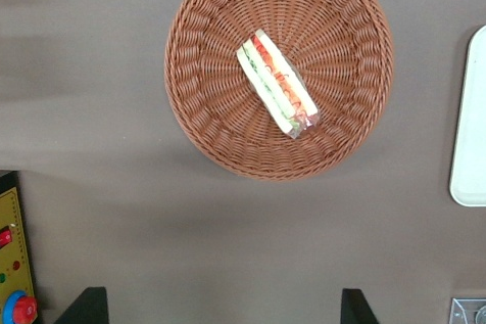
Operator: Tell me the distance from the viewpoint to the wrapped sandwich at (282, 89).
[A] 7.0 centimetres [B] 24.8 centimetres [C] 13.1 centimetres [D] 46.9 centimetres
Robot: D
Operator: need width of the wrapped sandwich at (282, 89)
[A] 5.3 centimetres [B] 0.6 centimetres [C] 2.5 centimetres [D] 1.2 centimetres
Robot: A
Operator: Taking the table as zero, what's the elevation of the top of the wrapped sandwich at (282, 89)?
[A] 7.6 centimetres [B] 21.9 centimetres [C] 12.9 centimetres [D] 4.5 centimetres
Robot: C
